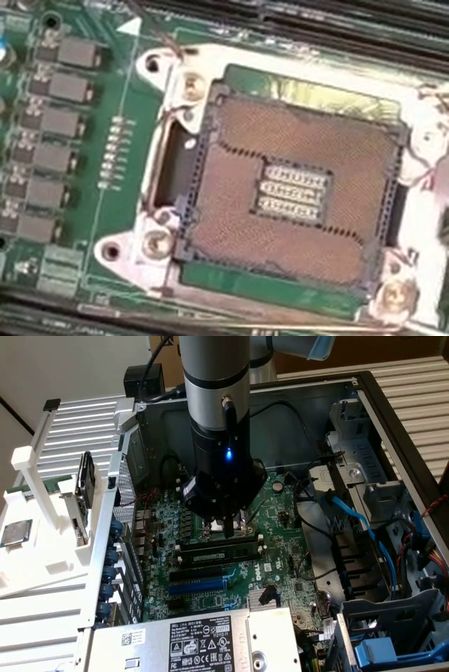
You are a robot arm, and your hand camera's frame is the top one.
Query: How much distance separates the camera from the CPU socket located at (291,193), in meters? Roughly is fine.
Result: 0.21
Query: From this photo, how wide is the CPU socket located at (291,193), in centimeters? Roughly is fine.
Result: 6
